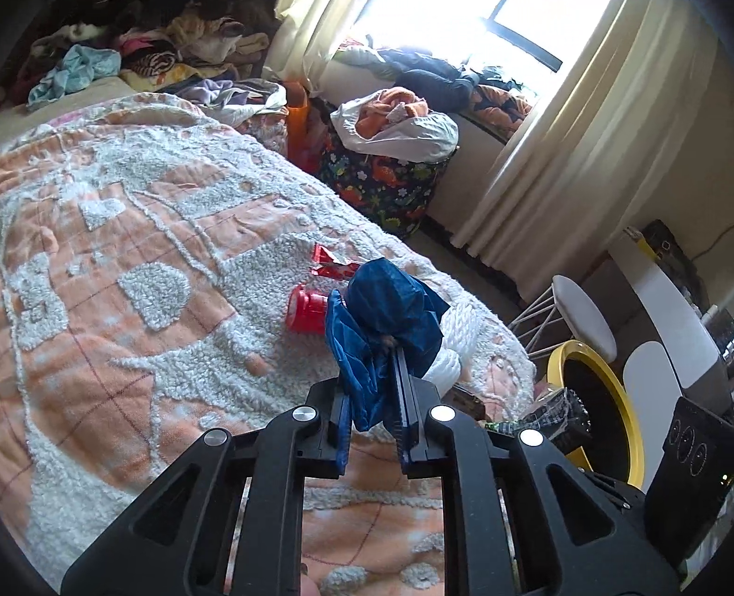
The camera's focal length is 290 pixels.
> is the point at (587, 404) nearer to camera compared to the point at (134, 260)
Answer yes or no.
no
> Is the point at (583, 359) in front of the point at (276, 139), as seen from the camera? Answer yes or no.
yes
> 3 in — is the point at (423, 316) closer than that to the camera? Answer yes or no.
no
> distance camera the point at (261, 247)
Give it in inches.
8.6 in
> How far off is the point at (180, 136) from whoever took this picture? Give it in inches.
11.7 in
> Now find how far the point at (583, 359) is from the point at (134, 260). Give it in inches.
22.1 in
